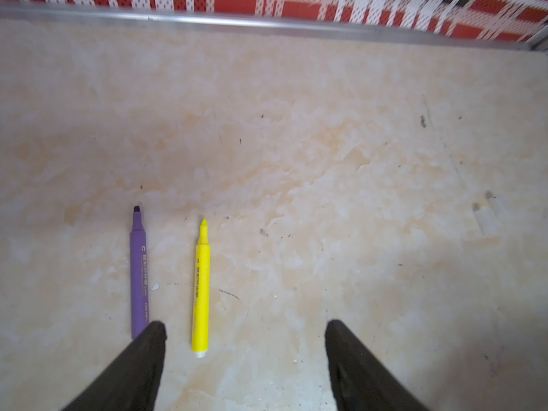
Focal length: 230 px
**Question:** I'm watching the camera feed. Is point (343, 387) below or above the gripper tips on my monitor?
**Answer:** Below.

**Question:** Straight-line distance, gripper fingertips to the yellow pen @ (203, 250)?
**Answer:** 150 millimeters.

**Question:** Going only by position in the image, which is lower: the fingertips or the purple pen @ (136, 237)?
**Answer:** The fingertips.

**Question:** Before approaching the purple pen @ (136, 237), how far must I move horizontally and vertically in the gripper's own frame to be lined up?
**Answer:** Left by 106 millimeters, down by 44 millimeters.

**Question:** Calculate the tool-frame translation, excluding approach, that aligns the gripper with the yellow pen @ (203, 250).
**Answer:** Left by 42 millimeters, down by 61 millimeters.

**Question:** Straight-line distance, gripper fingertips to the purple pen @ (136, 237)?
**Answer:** 172 millimeters.

